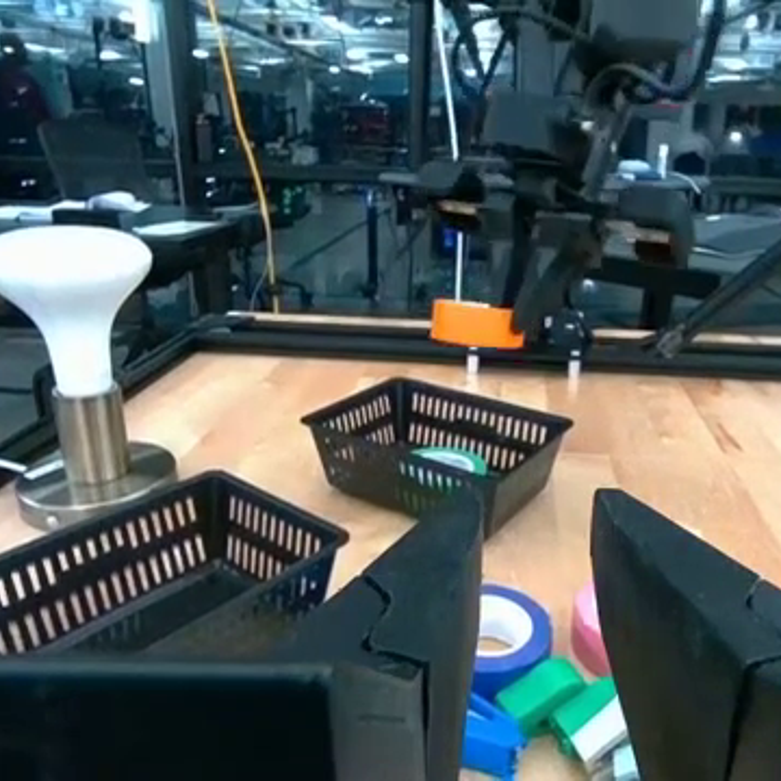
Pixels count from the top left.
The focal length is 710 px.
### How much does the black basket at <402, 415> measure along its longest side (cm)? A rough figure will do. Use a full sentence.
Measured along its longest side, the black basket at <402, 415> is about 17 cm.

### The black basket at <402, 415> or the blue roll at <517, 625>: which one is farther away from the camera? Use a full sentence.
Comparing the black basket at <402, 415> with the blue roll at <517, 625>, the object at greater depth is the black basket.

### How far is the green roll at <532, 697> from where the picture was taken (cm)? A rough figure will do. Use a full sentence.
The distance from the camera to the green roll at <532, 697> is 30 cm.

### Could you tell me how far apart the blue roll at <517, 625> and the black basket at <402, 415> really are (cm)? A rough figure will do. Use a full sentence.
The distance separating the blue roll at <517, 625> and the black basket at <402, 415> is roughly 25 cm.

